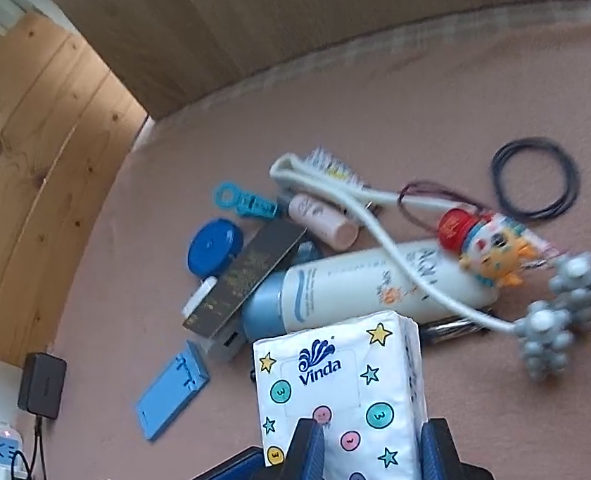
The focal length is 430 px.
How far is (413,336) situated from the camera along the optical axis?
12.9 centimetres

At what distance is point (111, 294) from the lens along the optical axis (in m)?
0.424

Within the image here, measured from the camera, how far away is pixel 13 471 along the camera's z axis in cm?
35.6

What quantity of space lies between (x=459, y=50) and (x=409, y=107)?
7.0 cm

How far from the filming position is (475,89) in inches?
10.92

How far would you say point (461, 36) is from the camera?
32.1cm

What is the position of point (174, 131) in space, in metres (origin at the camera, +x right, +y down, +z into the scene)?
(-0.153, -0.138, 0.520)

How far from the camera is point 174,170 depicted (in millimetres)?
465

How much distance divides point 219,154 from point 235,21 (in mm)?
153

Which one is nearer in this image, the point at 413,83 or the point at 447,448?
the point at 447,448

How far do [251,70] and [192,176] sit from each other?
145mm

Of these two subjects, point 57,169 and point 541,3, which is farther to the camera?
point 57,169

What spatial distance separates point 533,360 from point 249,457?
12.0 centimetres

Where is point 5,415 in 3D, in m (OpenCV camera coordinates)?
(-0.401, 0.204, 0.452)

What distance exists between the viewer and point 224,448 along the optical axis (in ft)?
0.827

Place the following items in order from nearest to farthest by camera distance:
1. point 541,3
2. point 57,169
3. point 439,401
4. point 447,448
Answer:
point 447,448, point 439,401, point 541,3, point 57,169

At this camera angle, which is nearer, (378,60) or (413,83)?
(413,83)

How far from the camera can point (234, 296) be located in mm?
262

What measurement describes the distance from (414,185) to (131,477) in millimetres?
302

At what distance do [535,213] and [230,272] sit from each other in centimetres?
19.3

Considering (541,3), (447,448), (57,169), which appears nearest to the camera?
(447,448)

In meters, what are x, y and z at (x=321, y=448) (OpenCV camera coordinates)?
(0.006, 0.056, 0.108)

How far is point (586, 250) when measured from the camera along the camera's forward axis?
0.601 ft
